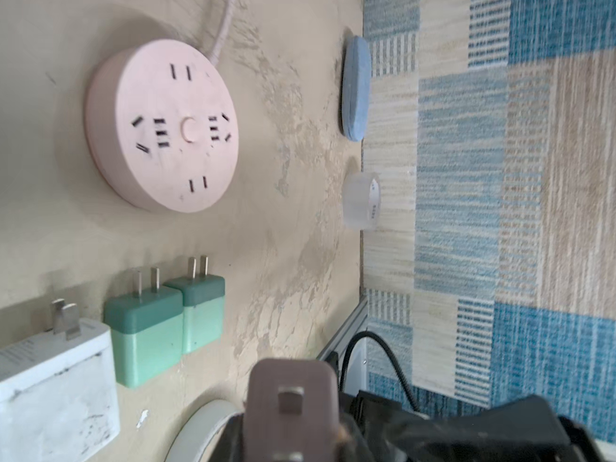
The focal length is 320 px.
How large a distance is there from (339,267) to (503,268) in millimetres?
312

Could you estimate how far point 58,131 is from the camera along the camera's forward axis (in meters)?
0.155

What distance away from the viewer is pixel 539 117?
0.544 metres

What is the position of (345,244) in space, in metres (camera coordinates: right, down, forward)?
(0.065, 0.021, 0.575)

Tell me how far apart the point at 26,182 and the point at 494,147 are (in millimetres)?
652

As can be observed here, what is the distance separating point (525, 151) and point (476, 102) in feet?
0.379

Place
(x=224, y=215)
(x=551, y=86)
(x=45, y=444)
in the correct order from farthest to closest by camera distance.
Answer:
(x=551, y=86)
(x=224, y=215)
(x=45, y=444)

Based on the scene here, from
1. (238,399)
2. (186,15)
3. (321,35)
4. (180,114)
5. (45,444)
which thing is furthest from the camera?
(321,35)

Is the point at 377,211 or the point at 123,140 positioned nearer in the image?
the point at 123,140

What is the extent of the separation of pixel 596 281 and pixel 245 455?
0.679 m

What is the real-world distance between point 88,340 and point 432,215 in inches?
24.32

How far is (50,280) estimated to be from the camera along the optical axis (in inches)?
6.23

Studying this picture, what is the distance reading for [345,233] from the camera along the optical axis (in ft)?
1.875

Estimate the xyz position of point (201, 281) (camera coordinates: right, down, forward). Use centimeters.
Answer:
(-7.9, 3.4, 23.0)

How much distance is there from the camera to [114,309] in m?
0.178

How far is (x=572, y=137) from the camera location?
0.529 meters

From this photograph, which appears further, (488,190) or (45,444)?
(488,190)

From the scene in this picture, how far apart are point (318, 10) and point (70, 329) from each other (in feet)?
1.458

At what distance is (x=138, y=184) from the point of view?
169mm

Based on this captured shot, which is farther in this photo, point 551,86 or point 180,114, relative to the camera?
point 551,86

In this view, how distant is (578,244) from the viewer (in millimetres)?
552

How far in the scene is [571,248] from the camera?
21.94 inches

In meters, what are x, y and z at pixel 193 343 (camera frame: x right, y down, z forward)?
(-0.081, 0.073, 0.221)
